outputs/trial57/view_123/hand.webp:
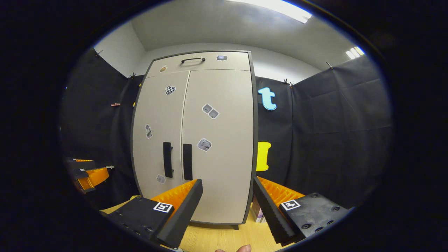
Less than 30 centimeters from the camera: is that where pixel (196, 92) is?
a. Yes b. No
b
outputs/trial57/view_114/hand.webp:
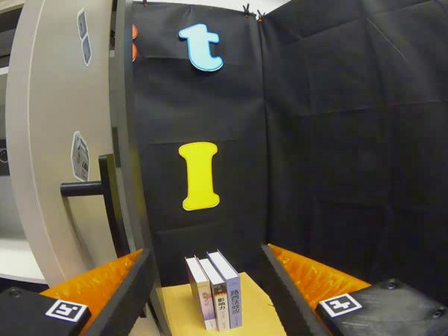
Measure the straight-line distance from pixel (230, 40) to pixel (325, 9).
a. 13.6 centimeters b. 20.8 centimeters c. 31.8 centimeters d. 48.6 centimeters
d
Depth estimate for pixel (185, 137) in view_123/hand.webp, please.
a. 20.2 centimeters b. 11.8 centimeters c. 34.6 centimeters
c
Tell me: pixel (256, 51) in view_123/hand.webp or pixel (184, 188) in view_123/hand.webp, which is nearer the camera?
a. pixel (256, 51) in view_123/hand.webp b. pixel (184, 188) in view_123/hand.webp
b
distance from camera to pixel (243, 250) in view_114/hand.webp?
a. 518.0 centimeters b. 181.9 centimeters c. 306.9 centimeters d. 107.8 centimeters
d
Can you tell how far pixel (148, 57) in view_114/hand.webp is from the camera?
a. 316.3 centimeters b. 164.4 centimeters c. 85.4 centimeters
c
